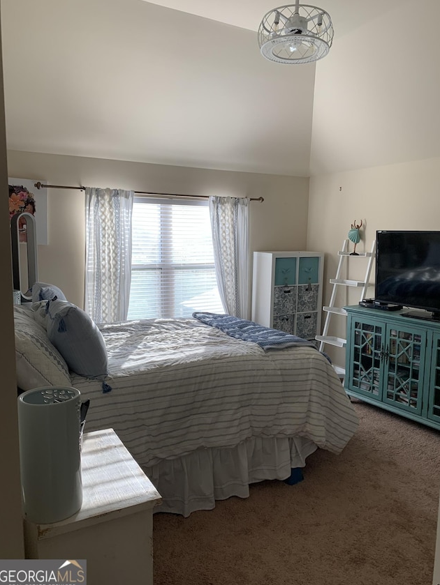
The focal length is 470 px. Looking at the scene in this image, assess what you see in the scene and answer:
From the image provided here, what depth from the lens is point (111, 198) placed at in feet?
14.3

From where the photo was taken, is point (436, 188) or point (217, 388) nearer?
point (217, 388)

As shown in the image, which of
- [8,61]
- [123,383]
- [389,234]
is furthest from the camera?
[389,234]

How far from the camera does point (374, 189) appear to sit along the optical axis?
468 centimetres

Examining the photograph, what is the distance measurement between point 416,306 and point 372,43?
2080 mm

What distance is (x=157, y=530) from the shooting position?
2.38m

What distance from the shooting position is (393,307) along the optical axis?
13.4 feet

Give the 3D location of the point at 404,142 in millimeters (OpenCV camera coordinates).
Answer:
(1648, -1340, 4164)

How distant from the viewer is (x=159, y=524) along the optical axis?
7.99 ft

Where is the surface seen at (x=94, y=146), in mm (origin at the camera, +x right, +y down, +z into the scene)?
(-1137, -1330, 4234)

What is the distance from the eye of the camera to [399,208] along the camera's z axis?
440cm

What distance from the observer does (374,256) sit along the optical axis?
4579 millimetres

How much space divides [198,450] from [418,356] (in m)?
2.01

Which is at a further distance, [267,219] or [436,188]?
[267,219]

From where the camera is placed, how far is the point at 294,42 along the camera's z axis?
2.57 meters

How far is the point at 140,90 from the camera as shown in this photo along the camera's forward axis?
3.84 m

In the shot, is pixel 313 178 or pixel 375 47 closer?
pixel 375 47

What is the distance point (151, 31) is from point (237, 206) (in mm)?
2087

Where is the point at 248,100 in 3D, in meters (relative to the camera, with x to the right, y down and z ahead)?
(0.26, -1.74, 4.24)

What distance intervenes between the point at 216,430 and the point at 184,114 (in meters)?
2.88

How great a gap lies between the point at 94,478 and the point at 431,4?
11.2 feet

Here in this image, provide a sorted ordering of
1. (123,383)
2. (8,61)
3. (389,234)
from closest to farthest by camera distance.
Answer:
(123,383)
(8,61)
(389,234)

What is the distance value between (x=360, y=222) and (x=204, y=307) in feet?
6.19
